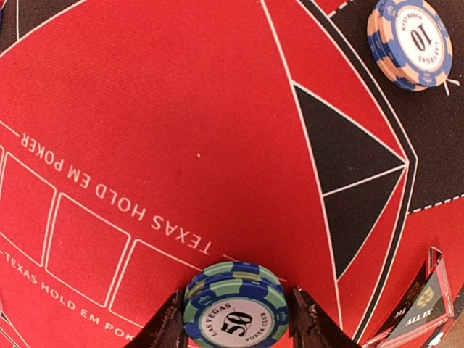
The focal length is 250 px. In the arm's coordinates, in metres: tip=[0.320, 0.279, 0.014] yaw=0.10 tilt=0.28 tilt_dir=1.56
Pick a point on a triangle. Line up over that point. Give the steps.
Triangle: pixel (353, 209)
Where the gripper would land: (239, 303)
Offset right in the picture ≈ 0.045 m
Offset up in the picture ≈ 0.039 m
Picture right, in the arm's axes = (cos(yaw), sin(yaw)) = (cos(0.10), sin(0.10)) = (0.995, 0.100)
Picture up, in the arm's axes = (-sin(yaw), cos(yaw)) = (-0.100, 0.995)
Move = offset right × picture right + offset up × picture up = 0.045 × (0.995, 0.100) + 0.039 × (-0.100, 0.995) = (0.041, 0.043) m
Target = tip + move = (0.320, 0.279) + (0.041, 0.043) = (0.361, 0.322) m
Distance to move = √(0.041² + 0.043²) = 0.059 m
Already lined up (within 0.02 m)? 0.059 ≥ 0.02, so no
